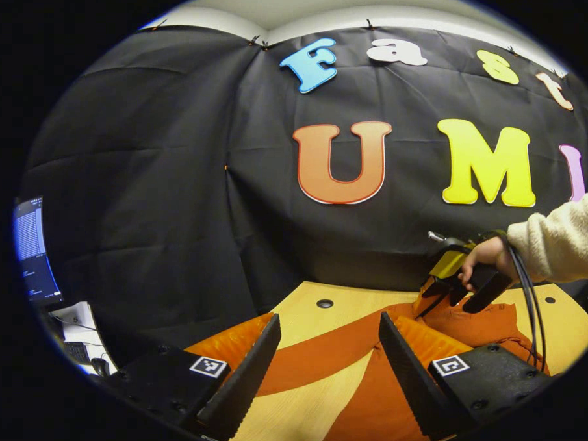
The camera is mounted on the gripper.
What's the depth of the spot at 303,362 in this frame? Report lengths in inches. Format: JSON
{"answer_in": 13.1}
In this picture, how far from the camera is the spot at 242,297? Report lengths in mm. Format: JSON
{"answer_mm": 770}
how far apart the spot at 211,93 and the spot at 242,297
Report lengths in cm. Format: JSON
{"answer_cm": 92.5}
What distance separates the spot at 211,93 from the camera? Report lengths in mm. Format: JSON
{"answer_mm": 627}
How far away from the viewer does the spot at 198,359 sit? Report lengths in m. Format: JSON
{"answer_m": 0.068}
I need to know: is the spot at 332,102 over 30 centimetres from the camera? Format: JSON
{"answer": true}
